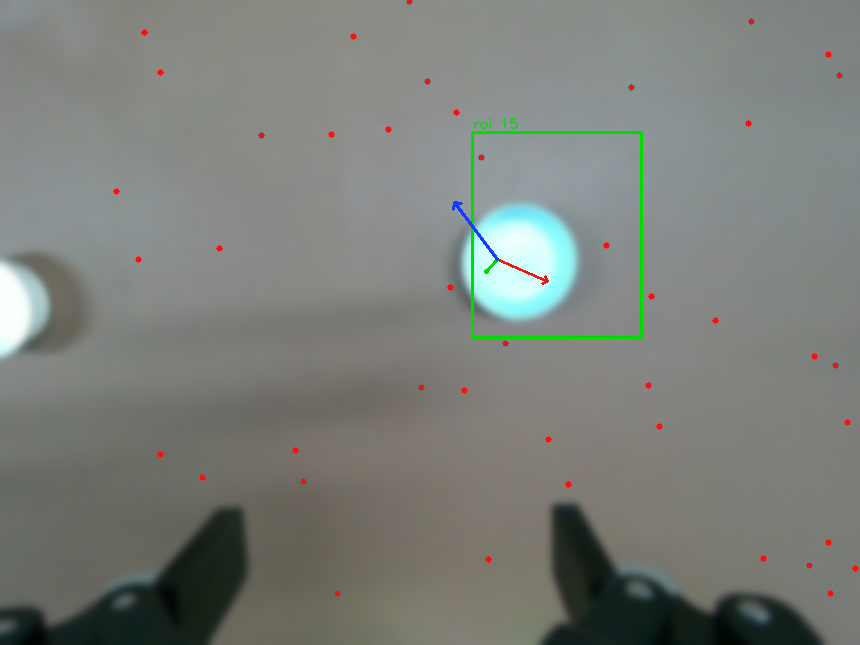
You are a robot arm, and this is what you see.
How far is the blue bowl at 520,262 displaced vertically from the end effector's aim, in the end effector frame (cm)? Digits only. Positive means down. -8.0
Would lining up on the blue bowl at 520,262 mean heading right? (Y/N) Y
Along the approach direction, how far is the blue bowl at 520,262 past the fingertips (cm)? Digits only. 42.6
